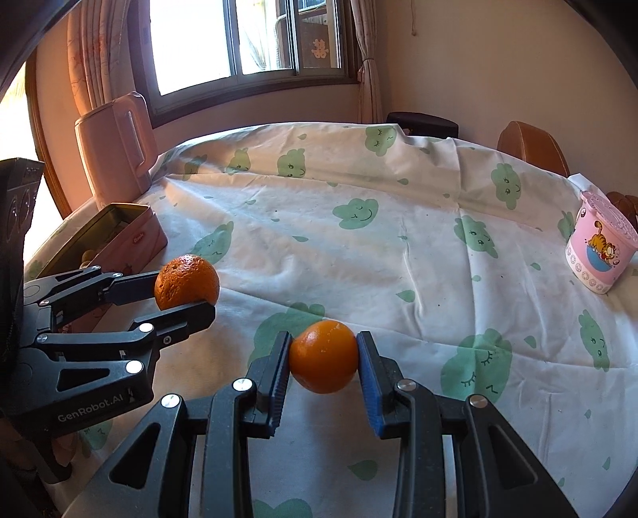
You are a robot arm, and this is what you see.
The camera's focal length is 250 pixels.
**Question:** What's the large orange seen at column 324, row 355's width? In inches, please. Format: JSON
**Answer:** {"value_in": 1.3}

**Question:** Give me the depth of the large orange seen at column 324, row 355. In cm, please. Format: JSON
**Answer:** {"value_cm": 10.1}

